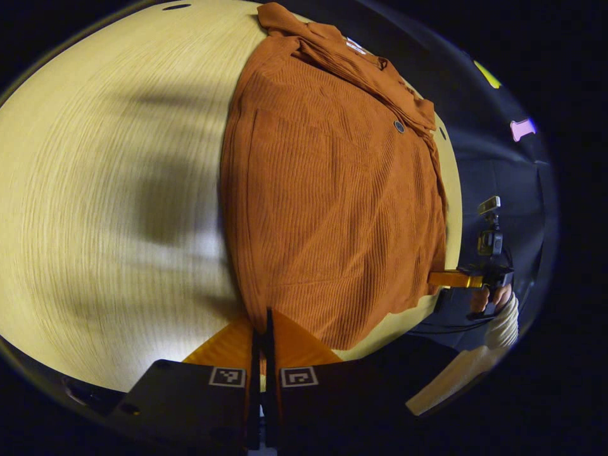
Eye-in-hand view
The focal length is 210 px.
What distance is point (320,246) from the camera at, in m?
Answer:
0.170 metres
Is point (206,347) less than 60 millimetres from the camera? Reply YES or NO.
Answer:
NO
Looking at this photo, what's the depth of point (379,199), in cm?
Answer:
21.6 centimetres
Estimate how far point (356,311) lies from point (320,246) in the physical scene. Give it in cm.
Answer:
10.4 centimetres
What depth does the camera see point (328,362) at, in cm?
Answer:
7.7 centimetres
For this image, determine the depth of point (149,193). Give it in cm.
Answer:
9.5 centimetres
